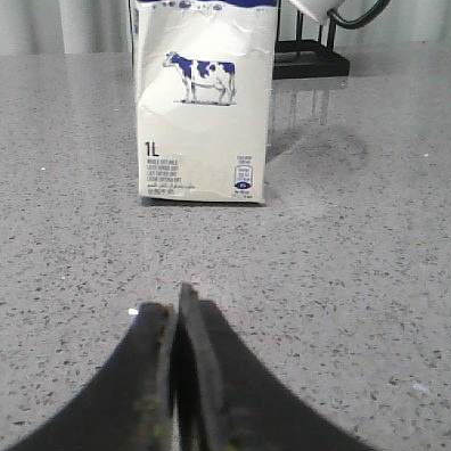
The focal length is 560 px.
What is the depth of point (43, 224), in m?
0.315
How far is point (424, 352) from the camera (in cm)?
21.3
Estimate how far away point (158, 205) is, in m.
0.332
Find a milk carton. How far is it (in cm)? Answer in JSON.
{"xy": [207, 13], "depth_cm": 28.0}
